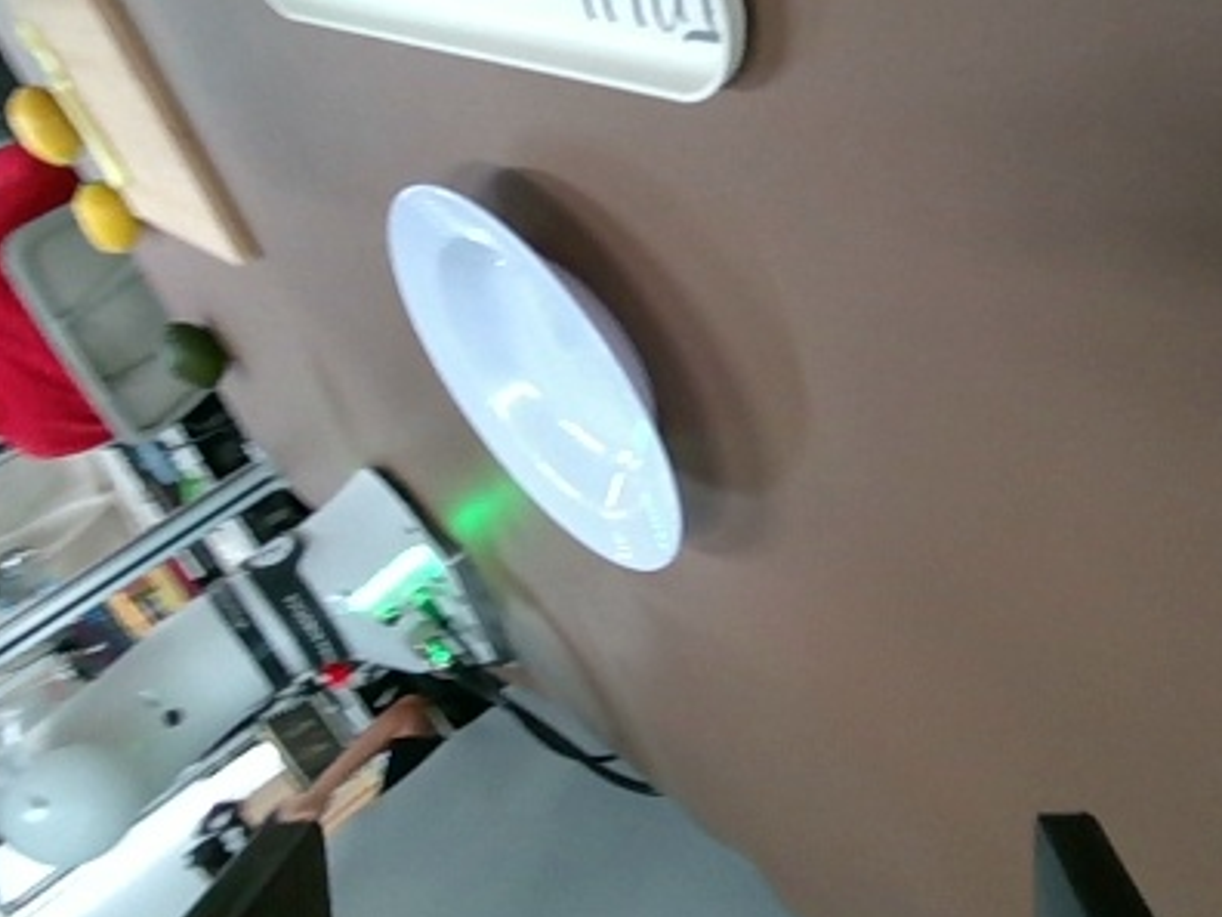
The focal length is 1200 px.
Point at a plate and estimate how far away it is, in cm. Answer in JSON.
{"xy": [541, 368], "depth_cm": 62.7}
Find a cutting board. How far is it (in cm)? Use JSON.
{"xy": [87, 50], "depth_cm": 97.6}
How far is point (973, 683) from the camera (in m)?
0.489
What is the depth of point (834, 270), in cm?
40.1
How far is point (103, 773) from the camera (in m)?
0.885
